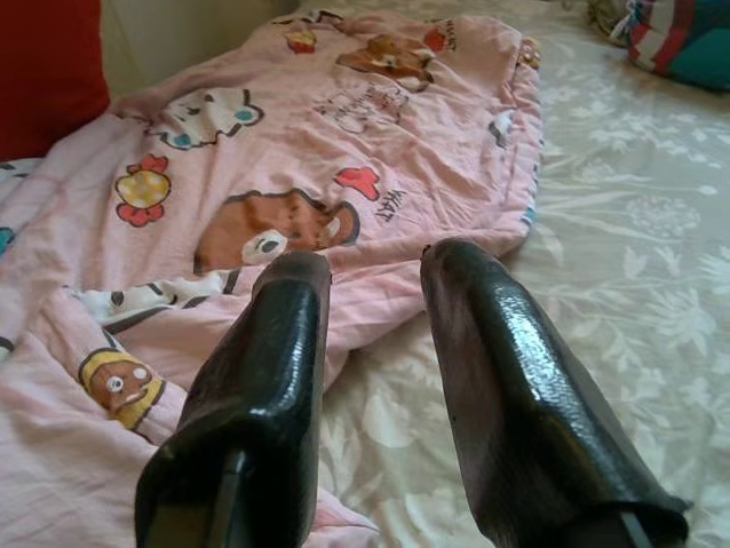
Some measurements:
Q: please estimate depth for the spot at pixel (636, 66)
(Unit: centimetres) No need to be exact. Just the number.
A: 87
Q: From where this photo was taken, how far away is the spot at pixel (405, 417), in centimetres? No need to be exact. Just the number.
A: 39
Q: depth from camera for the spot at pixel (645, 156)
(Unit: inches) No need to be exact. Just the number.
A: 26
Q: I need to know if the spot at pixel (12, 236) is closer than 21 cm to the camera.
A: No
